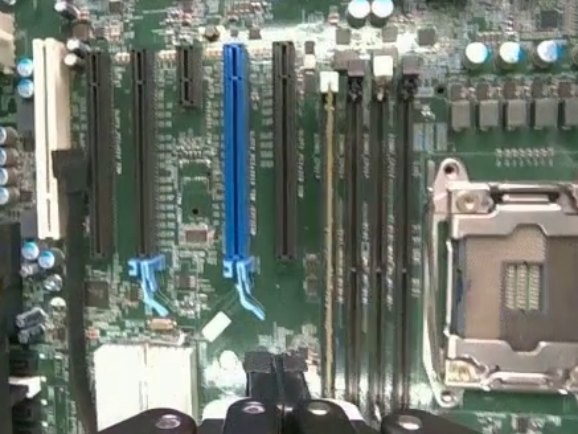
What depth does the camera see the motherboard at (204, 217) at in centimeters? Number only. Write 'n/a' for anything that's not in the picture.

22.9

